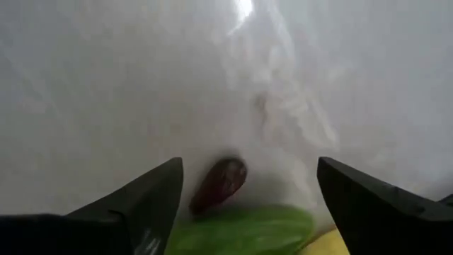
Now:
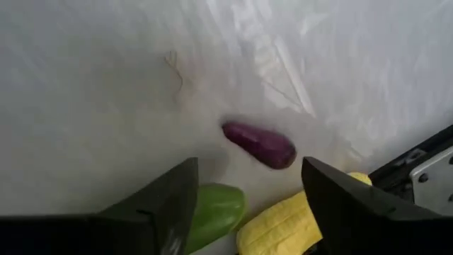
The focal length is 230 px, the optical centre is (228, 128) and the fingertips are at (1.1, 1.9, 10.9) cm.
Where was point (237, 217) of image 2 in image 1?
[304, 236]
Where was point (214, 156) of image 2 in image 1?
[273, 181]
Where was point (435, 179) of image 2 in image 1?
out of view
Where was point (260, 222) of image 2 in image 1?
[322, 244]
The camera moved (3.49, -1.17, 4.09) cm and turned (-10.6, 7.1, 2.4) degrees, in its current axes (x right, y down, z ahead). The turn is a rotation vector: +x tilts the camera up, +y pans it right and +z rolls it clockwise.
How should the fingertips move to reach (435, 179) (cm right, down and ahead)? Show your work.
In image 1: out of view, so can't triangulate
Depth ≈ 21.5 cm
Right of the camera ≈ 19.7 cm
Down from the camera ≈ 4.9 cm
From the fingertips = (right, down, depth) - fingertips = (19.7, 4.9, 21.5) - (1.1, 1.9, 10.9) = (18.6, 3.0, 10.6) cm
Between the fingers? no
